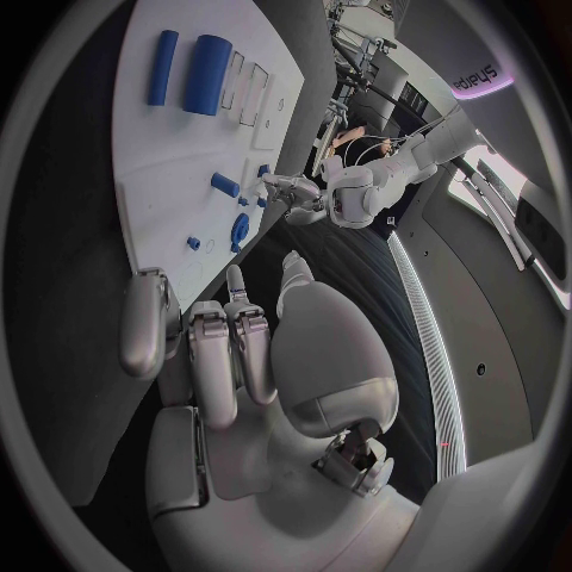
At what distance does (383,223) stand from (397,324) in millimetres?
2330

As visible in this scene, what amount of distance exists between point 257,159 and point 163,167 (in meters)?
0.205

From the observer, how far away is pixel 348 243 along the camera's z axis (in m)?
1.805

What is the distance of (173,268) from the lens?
17.2 centimetres

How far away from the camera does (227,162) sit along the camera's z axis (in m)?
0.185

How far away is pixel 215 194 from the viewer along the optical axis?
19.3 cm

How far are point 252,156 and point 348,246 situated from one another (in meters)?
1.743

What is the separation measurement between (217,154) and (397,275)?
109.36 inches

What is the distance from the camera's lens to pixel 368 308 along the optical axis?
1250 mm

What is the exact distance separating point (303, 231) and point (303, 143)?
0.904 m

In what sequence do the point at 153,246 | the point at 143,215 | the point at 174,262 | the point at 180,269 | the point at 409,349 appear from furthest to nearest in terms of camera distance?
the point at 409,349 → the point at 180,269 → the point at 174,262 → the point at 153,246 → the point at 143,215

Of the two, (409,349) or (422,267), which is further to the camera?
(422,267)

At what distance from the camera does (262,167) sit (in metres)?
0.291

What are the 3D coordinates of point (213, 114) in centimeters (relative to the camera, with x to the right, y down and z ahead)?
(-5.8, -11.9, 10.2)

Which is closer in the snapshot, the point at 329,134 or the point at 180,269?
the point at 180,269

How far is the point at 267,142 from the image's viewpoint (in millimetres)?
262

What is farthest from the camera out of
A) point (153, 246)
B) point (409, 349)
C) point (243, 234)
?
point (409, 349)

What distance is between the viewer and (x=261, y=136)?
0.231 metres

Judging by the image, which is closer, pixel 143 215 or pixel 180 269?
pixel 143 215

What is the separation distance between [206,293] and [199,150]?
239 mm

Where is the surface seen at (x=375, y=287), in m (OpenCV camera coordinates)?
(1.001, 0.018, 1.529)

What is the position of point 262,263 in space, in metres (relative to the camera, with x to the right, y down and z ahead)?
(-0.110, -0.103, 0.948)

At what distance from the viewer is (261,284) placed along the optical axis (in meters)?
0.866
